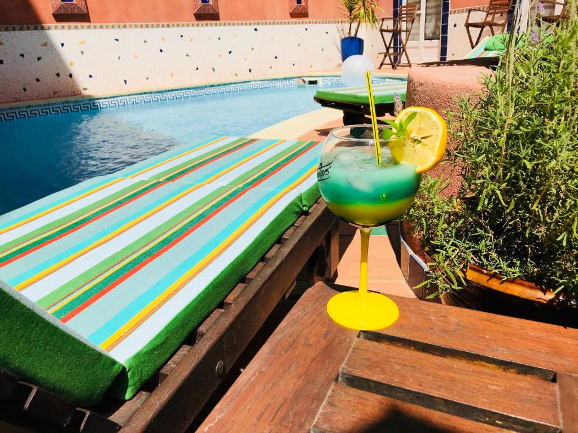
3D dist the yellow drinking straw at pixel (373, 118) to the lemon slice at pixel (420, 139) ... 5 centimetres
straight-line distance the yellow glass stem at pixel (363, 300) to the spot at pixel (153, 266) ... 37 centimetres
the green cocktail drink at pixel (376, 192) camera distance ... 62 centimetres
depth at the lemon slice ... 63 centimetres
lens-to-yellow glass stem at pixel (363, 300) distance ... 67 centimetres
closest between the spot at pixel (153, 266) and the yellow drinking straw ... the yellow drinking straw
